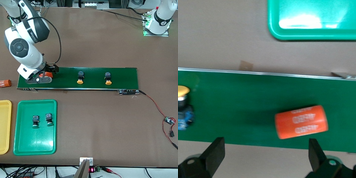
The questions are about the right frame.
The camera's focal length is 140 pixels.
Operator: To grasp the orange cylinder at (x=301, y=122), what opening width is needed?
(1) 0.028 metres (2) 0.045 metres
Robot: 2
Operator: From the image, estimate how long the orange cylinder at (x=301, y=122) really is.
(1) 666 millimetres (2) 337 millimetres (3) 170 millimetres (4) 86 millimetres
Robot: 4
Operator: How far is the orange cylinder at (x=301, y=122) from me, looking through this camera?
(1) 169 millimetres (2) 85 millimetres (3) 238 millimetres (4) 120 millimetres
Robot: 3
